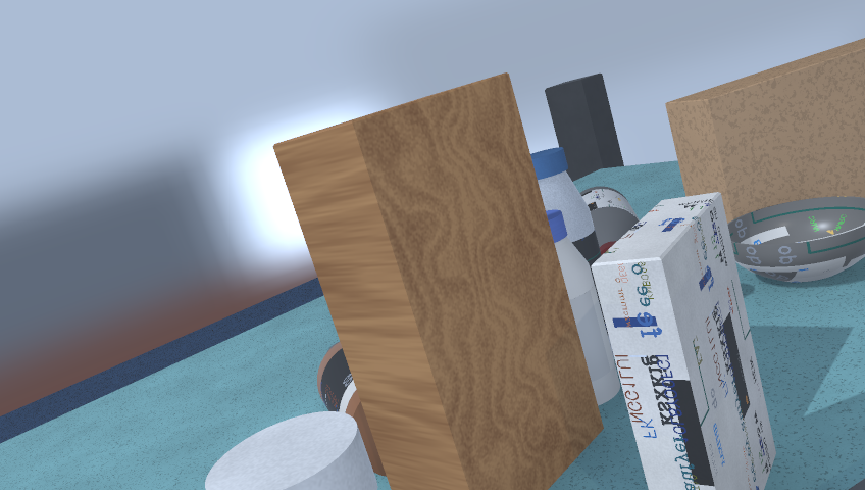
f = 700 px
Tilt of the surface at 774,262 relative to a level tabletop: 69°
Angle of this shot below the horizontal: 12°
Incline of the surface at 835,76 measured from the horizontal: 90°
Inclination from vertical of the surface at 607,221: 60°
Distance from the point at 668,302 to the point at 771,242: 0.348 meters
